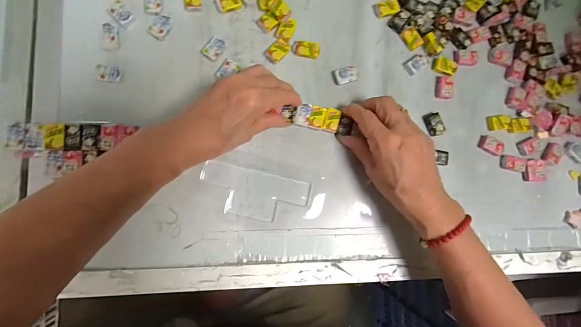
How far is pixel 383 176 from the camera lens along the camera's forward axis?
0.952ft

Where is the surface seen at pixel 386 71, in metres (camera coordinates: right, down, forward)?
(0.115, -0.110, 0.357)

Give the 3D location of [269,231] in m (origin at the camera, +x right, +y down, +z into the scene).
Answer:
(-0.022, 0.074, 0.324)

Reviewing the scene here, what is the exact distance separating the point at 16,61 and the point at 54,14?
0.06 meters

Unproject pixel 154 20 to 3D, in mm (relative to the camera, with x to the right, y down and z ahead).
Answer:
(-149, -156, 324)

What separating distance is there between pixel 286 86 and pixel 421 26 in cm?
19.3

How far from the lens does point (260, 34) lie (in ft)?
1.13

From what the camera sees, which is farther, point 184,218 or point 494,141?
point 494,141

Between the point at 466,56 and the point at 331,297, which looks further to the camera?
the point at 331,297

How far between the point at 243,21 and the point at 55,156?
0.24 m

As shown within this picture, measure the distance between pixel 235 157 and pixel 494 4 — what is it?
0.38m

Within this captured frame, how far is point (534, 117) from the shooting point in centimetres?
37.5

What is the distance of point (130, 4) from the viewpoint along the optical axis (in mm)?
323

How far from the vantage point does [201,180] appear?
1.038 feet

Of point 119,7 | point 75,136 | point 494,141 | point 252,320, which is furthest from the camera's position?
point 252,320

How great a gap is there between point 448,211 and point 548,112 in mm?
229

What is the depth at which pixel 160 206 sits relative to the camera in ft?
1.02

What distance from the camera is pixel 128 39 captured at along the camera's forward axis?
0.32 meters

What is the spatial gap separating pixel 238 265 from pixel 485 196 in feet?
1.00

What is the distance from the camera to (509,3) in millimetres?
382

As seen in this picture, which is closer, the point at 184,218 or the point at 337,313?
the point at 184,218

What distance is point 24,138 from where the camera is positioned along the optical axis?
11.16 inches

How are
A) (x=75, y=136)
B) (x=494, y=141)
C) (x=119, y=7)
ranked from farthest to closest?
(x=494, y=141) > (x=119, y=7) > (x=75, y=136)
